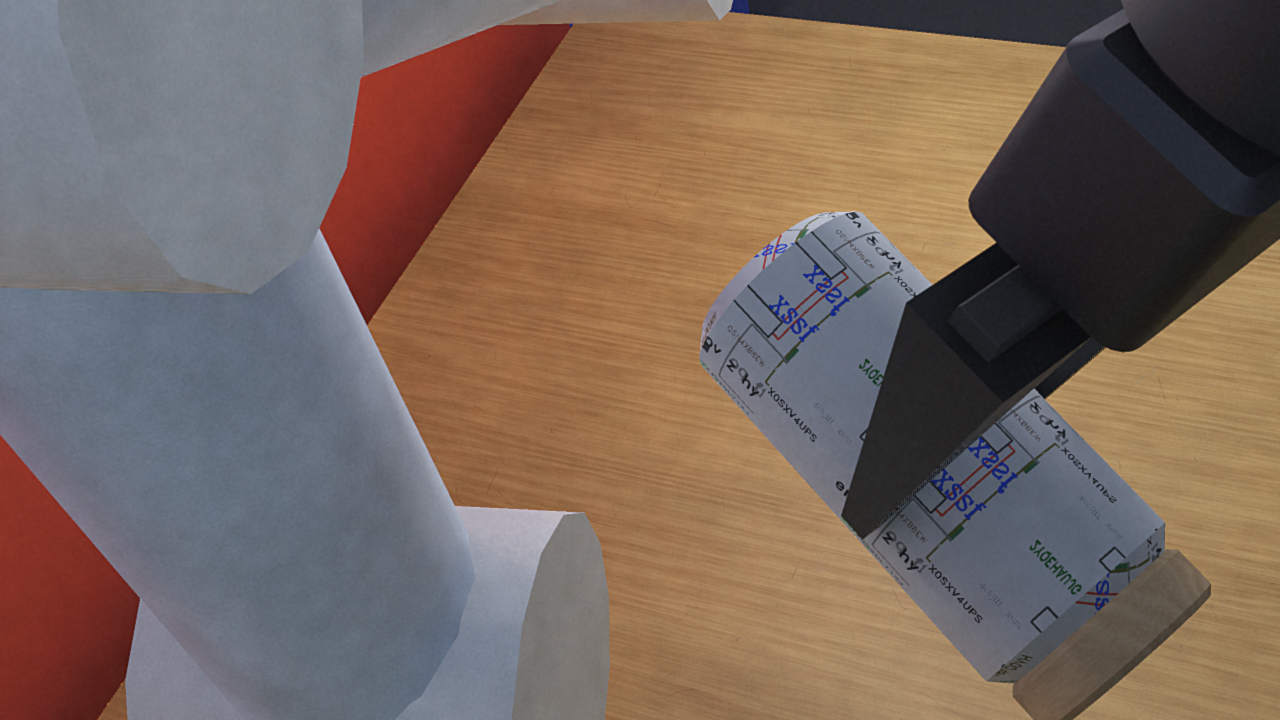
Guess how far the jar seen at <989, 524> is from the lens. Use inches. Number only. 15.1
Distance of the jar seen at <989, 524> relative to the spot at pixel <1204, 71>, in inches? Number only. 5.9
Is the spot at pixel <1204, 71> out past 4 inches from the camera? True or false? true
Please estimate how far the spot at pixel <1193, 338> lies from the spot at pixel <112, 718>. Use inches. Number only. 20.8
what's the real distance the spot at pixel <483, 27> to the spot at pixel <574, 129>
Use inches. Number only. 18.2
